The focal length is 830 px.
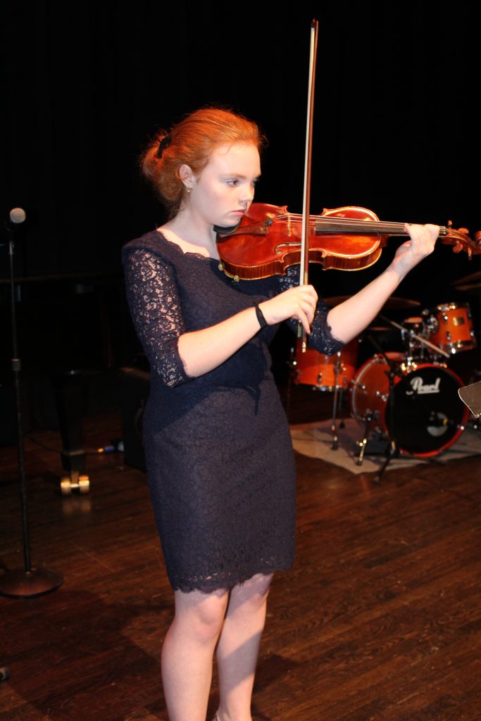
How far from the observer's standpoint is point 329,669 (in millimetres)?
2523

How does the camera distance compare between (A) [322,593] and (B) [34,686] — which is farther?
(A) [322,593]

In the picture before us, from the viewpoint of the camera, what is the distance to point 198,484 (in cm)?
182

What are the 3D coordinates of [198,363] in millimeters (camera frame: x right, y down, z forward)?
(-84, 6, 1670)

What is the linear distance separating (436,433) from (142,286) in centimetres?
311

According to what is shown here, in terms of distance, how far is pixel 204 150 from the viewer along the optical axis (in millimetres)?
1789

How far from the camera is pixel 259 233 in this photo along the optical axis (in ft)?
6.02

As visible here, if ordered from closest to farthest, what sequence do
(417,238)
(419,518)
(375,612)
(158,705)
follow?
(417,238) < (158,705) < (375,612) < (419,518)

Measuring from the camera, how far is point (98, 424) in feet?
17.2

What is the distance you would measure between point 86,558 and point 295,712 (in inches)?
50.0

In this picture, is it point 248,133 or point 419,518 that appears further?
point 419,518

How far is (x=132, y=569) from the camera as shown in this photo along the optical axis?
320cm

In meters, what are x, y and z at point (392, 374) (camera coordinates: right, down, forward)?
(0.80, 0.07, 4.38)

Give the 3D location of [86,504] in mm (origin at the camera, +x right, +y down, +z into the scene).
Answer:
(-722, 674, 3891)

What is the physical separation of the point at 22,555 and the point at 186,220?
2007 millimetres

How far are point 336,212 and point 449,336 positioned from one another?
277cm

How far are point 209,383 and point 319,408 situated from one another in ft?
12.7

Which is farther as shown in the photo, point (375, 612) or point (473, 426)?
point (473, 426)

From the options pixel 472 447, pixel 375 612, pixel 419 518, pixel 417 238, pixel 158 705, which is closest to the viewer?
pixel 417 238

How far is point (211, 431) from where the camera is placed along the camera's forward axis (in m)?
1.83

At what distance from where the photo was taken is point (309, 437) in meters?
4.93

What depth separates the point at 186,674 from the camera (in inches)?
73.6

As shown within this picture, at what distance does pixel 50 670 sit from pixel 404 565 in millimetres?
1423
